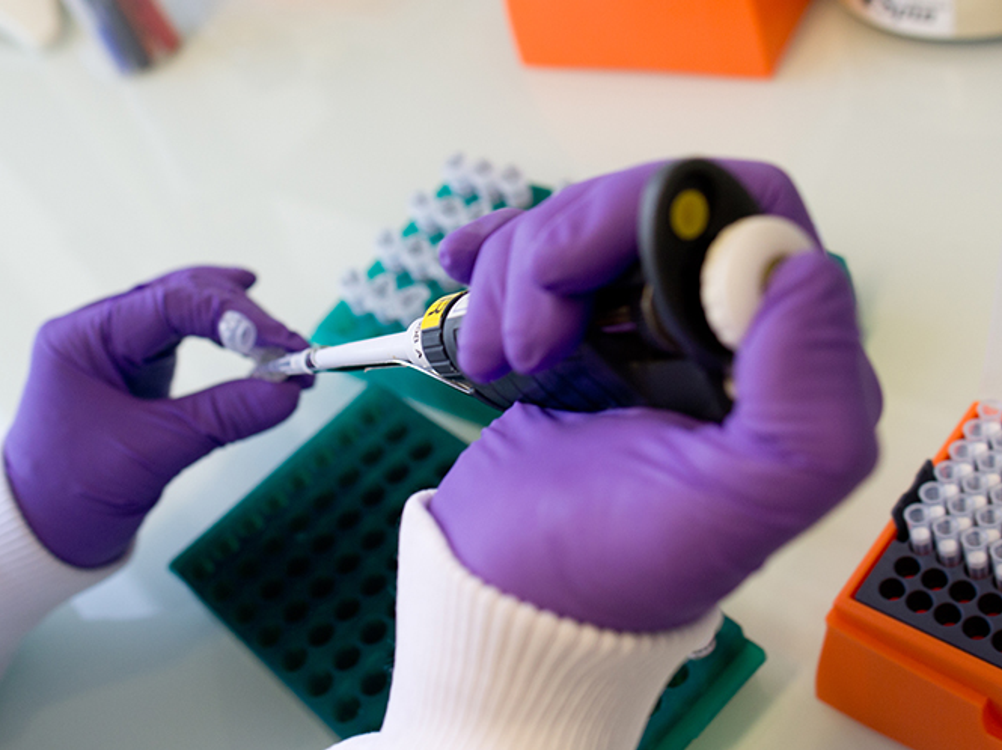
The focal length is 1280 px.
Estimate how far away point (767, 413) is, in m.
0.34
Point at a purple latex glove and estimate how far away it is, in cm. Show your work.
Pixel: (648, 464)
Endpoints: (431, 509), (856, 338)
Apparent size = sqrt((856 - 431)^2 + (509 - 338)^2) = 458 px
True size: about 13.5 cm
Depth = focal length * true size / apparent size = 1280 * 13.5 / 458 = 37.7 cm
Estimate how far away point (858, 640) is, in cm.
48.3
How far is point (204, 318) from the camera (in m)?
0.64
